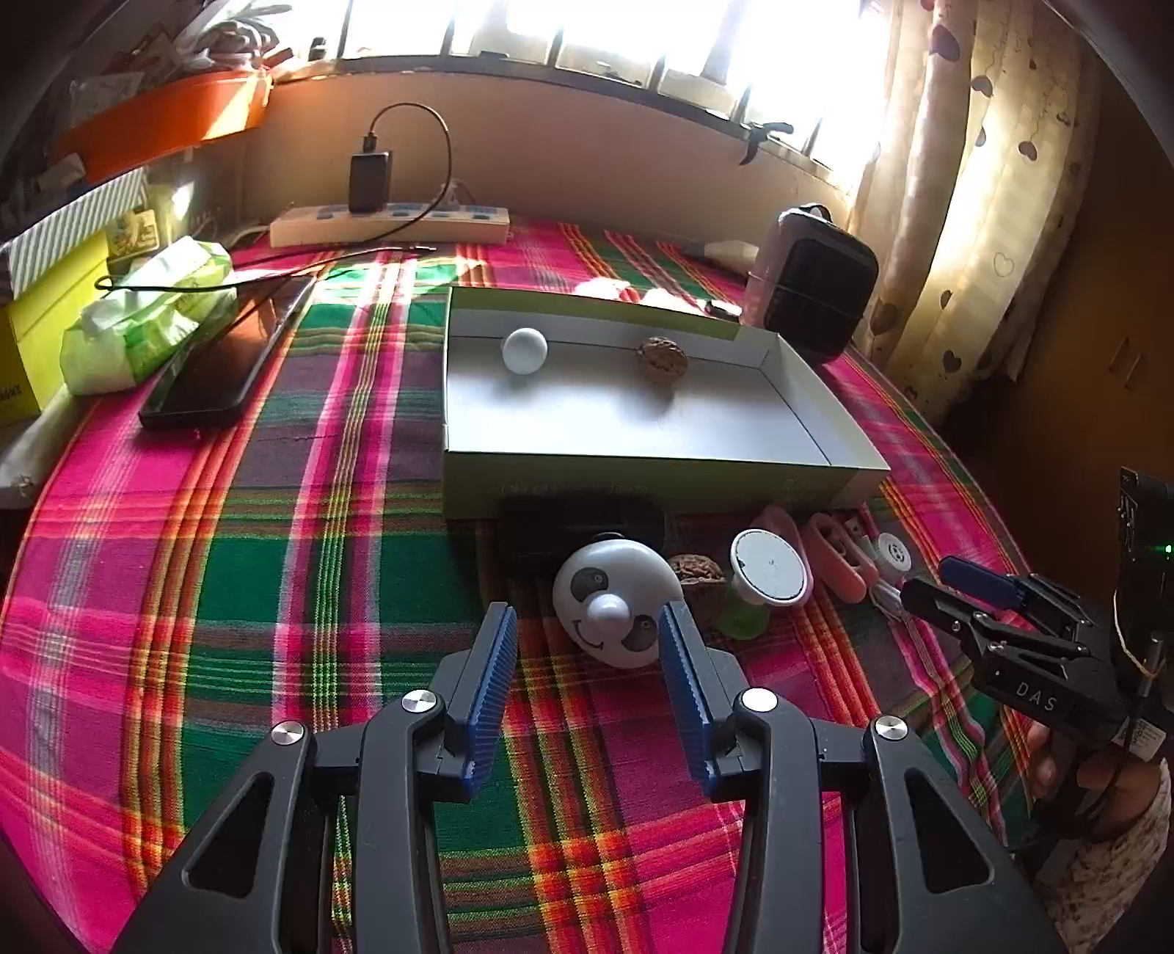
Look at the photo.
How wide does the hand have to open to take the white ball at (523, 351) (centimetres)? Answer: 2.5
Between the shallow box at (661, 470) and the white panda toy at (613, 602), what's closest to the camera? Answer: white panda toy
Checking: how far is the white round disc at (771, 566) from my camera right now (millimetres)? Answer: 155
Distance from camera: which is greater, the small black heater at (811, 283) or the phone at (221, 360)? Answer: small black heater
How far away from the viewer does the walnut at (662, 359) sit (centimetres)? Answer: 25.9
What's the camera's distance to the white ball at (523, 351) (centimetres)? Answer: 23.3
